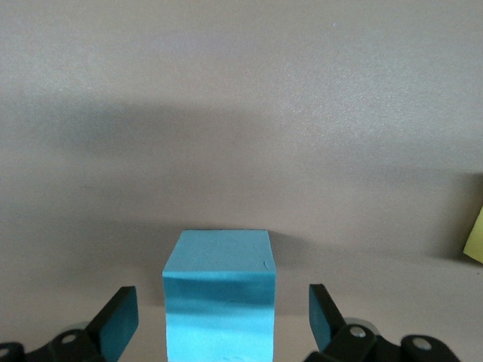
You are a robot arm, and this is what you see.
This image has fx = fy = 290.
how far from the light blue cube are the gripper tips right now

13 millimetres.

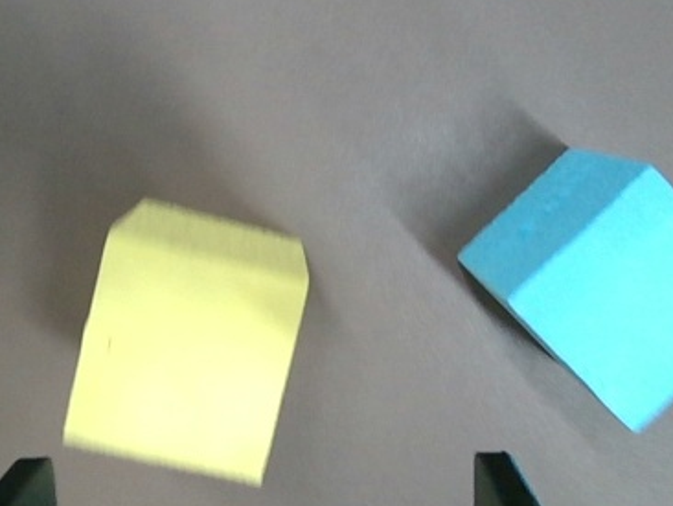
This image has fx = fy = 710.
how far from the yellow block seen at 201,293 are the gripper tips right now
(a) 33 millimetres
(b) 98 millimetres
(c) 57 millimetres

c

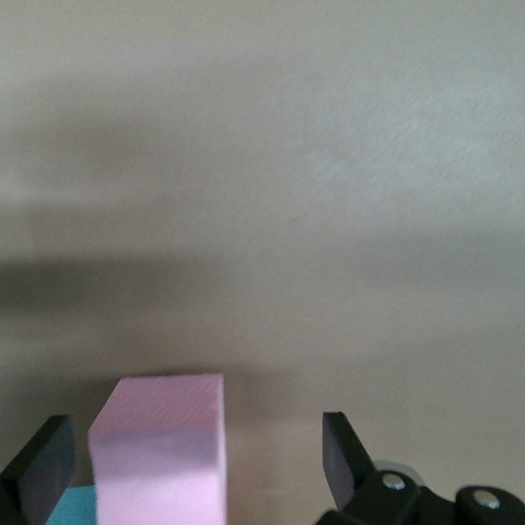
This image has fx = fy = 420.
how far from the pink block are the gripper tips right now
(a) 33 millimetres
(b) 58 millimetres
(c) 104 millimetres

a

